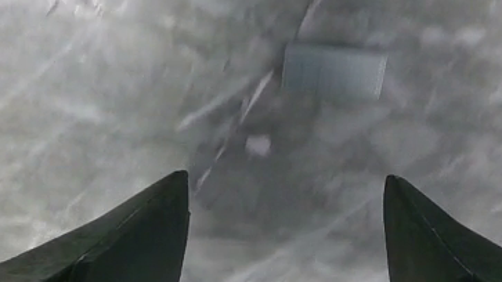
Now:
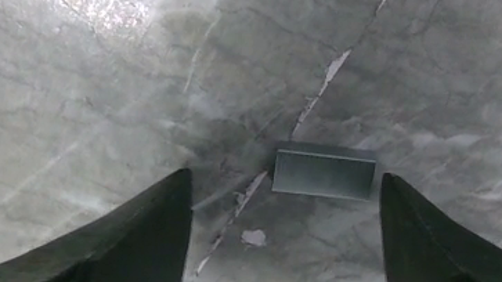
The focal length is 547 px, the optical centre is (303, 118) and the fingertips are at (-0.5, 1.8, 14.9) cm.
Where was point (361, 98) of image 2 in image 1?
out of view
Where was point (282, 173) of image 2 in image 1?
[289, 77]
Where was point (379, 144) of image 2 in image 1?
[387, 40]
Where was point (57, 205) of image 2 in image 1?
[50, 115]
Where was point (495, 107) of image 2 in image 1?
out of view
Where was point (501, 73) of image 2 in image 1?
out of view
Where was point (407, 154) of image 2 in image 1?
[414, 51]
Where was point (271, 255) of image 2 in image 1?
[276, 164]
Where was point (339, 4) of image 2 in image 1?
out of view
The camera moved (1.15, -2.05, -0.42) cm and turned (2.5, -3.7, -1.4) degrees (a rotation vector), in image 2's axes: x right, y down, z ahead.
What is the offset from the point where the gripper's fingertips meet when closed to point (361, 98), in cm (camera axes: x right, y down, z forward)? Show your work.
Match in image 1: out of view, so can't triangulate
Depth by eye ≈ 14.3 cm
Right of the camera = (x − centre x) × depth / focal length = (361 − 303) × 14.3 / 547 = 1.5 cm
Down from the camera = (y − centre y) × depth / focal length = (98 − 118) × 14.3 / 547 = -0.5 cm
From the fingertips = (right, down, depth) − fingertips = (1.5, -0.5, 14.3) − (-0.5, 1.8, 14.9) = (2.0, -2.3, -0.6) cm
Would closing now pinch that exact spot? no
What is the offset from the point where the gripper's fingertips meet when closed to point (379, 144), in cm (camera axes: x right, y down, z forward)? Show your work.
Match in image 1: (387, 40)
Lens distortion: small
With the camera's turn undone = (387, 40) rotated by (-2.5, 3.7, 1.4) degrees = (425, 66)
Shift in y = 66 − 144 = -78 px
Pixels from centre = 66 − 118 = -52 px
Depth = (focal length × move down − pixels from centre × move ahead) / shift = (547 × (-2.05) − (-52) × (-0.42)) / (-78) = (-1121.35 − 21.84) / (-78) = -1143.19 / (-78) = 14.7 cm
Right of the camera = (x − centre x) × depth / focal length = (379 − 303) × 14.7 / 547 = 2.0 cm
Down from the camera = (y − centre y) × depth / focal length = (144 − 118) × 14.7 / 547 = 0.7 cm
From the fingertips = (right, down, depth) − fingertips = (2.0, 0.7, 14.7) − (-0.5, 1.8, 14.9) = (2.5, -1.1, -0.2) cm
Would closing now pinch that exact spot? maybe
